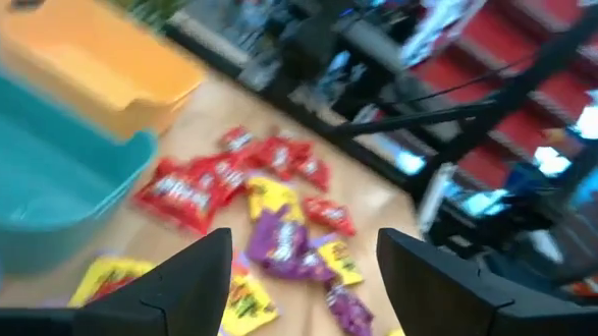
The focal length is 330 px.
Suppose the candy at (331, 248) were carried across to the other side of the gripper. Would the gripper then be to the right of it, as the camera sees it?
yes
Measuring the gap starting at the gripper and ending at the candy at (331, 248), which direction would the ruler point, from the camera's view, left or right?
right
